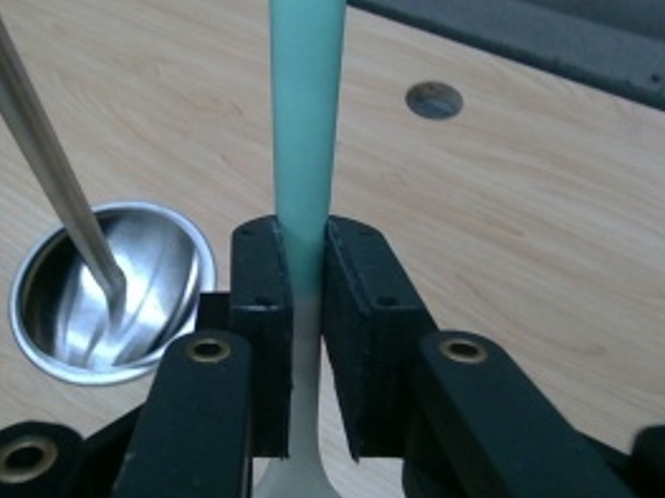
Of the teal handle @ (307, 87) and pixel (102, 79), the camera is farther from pixel (102, 79).
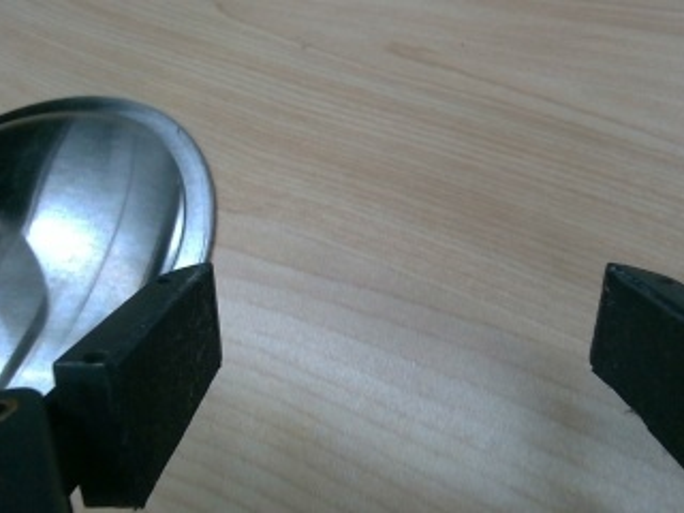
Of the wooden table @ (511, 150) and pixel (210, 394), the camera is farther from the wooden table @ (511, 150).
